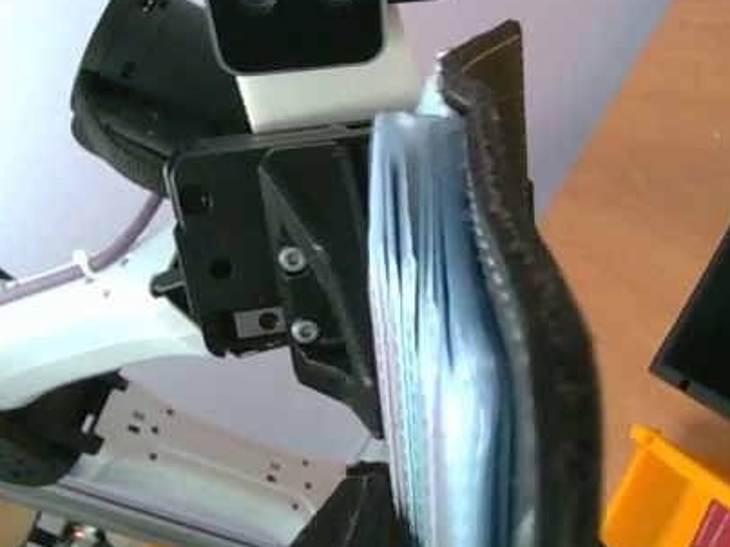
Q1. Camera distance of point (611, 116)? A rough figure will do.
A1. 76 cm

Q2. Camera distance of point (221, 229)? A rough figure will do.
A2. 20 cm

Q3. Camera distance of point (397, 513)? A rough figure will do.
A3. 9 cm

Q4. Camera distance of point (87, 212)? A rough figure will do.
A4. 79 cm

